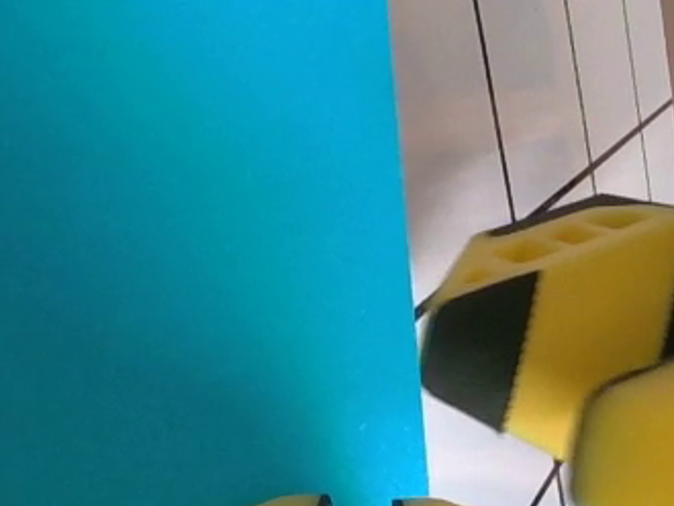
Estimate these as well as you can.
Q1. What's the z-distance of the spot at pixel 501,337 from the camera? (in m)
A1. 0.136 meters

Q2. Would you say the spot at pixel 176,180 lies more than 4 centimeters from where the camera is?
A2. Yep

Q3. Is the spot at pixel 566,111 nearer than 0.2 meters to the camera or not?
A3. Nope

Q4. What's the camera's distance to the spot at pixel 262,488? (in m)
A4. 0.097 meters

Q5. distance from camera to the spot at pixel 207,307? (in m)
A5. 0.094 meters

